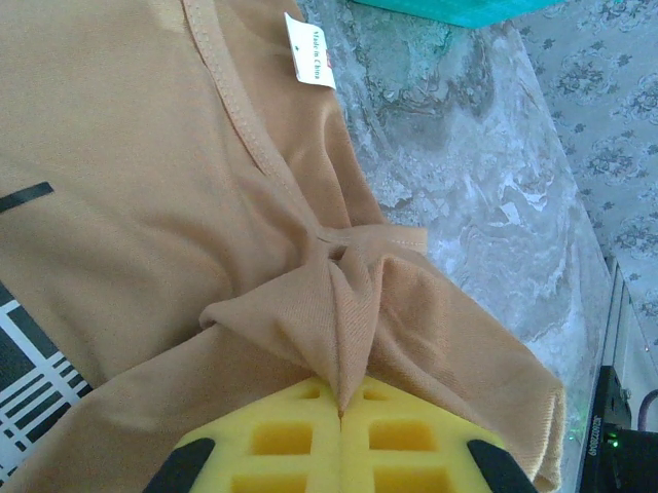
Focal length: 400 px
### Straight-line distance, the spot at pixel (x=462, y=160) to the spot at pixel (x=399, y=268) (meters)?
0.197

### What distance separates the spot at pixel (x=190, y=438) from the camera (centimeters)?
6.4

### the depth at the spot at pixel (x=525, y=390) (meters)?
0.118

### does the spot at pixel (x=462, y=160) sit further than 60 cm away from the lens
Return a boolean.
False

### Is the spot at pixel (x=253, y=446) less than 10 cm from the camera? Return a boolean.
True

